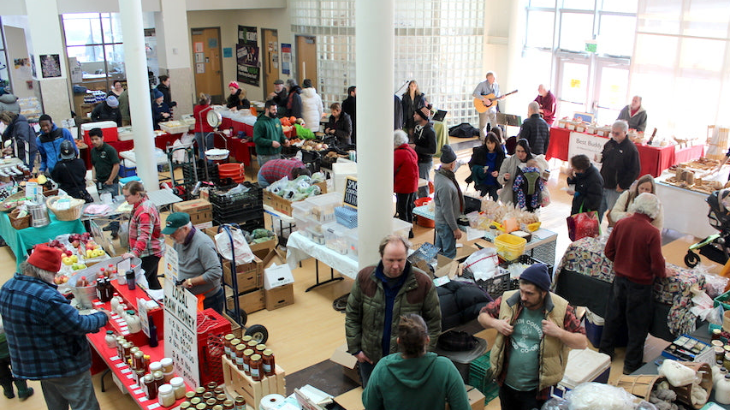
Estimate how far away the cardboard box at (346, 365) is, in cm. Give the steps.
Edge pixels: (332, 353), (361, 381)
True size ≈ 38.4 cm
Apparent size = √((361 − 332)² + (381 − 353)²) = 40 px
Focal length ≈ 640 px
Depth = focal length × true size ÷ apparent size = 640 × 38.4 ÷ 40 = 614.4 cm
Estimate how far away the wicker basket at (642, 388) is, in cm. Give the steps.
Edge pixels: (618, 380), (662, 380)
True size ≈ 31.4 cm
Apparent size = 662 − 618 = 44 px
Depth = focal length × true size ÷ apparent size = 640 × 31.4 ÷ 44 = 456.7 cm
